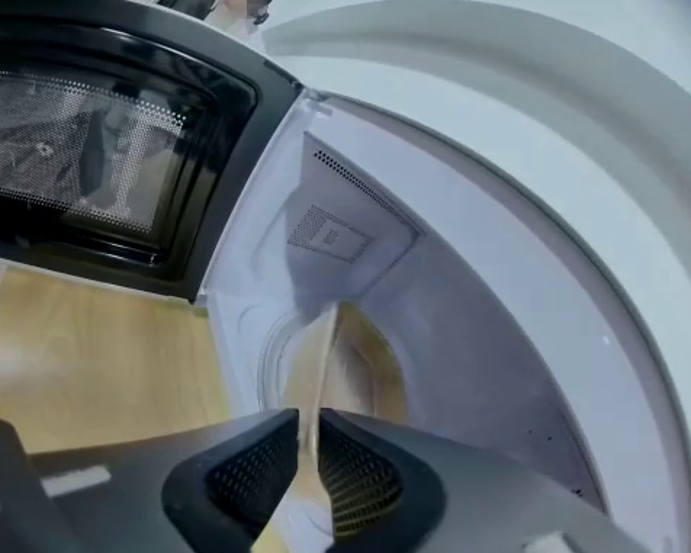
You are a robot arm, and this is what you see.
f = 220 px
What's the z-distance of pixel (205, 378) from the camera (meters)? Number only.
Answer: 0.173
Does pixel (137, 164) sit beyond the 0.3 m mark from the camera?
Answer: no
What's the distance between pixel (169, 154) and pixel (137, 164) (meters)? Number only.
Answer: 0.029
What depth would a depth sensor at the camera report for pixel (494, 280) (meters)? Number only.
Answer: 0.066
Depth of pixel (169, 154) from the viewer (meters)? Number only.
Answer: 0.130
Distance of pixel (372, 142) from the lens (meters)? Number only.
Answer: 0.104
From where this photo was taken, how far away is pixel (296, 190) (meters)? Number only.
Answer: 0.191
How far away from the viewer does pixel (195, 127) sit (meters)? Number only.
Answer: 0.123
